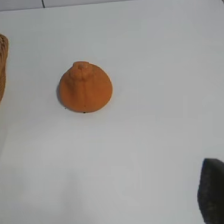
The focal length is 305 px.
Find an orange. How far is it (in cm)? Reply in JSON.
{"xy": [86, 87], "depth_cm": 49.8}
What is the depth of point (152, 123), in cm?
49.1
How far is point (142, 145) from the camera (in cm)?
46.4
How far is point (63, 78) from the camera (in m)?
0.534
